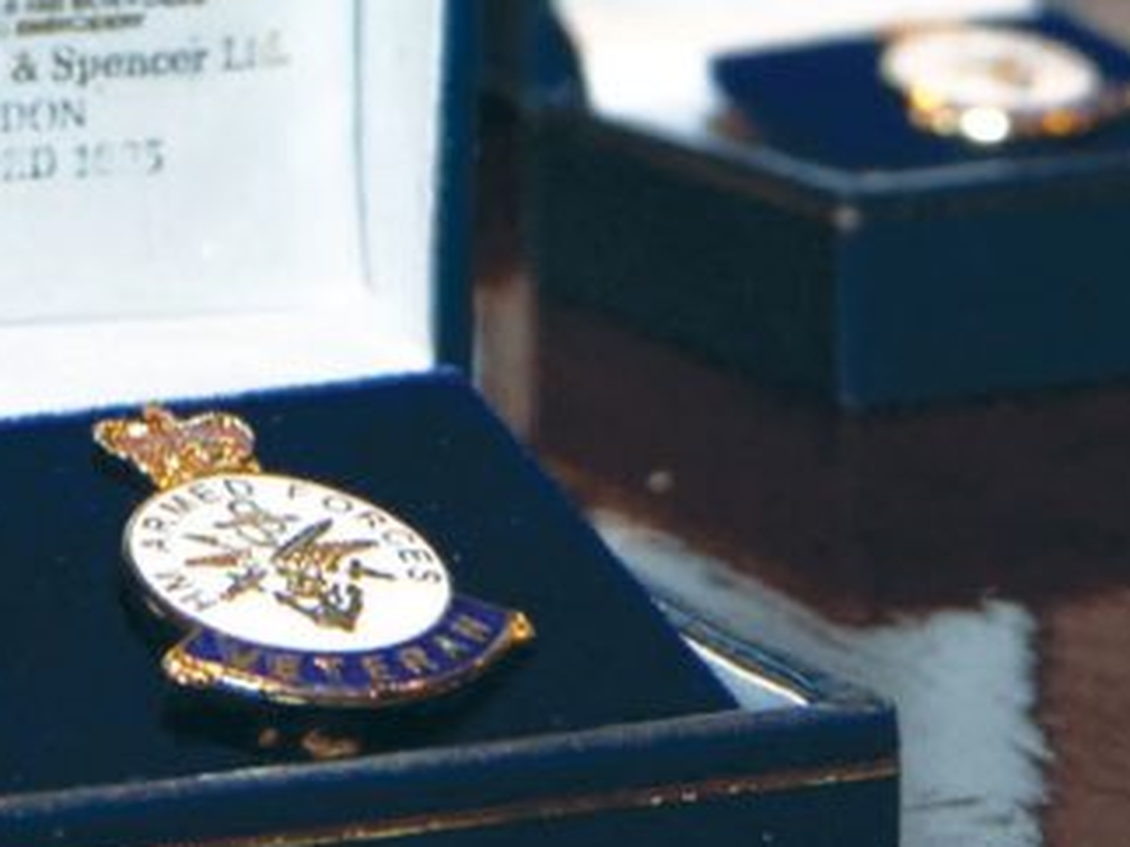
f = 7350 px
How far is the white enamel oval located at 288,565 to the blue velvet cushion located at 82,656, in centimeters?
1.4cm
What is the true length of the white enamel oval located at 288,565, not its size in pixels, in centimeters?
1.8cm
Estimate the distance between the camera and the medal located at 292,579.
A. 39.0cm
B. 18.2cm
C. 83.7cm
A
